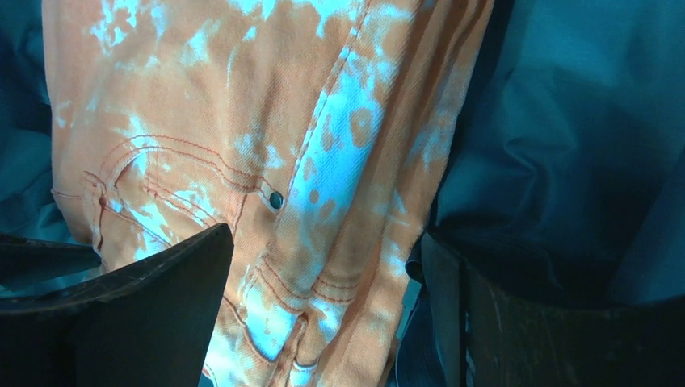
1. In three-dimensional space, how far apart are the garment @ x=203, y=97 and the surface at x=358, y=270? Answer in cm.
Around 10.1 centimetres.
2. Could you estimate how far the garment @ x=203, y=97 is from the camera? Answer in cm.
Around 15.2 centimetres.
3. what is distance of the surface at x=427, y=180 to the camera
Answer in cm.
Around 13.4 centimetres.
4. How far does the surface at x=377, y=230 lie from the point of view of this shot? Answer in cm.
Around 14.0 centimetres.
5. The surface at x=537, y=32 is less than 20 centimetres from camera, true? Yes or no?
Yes.
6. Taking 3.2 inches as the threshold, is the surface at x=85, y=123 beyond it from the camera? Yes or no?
Yes.
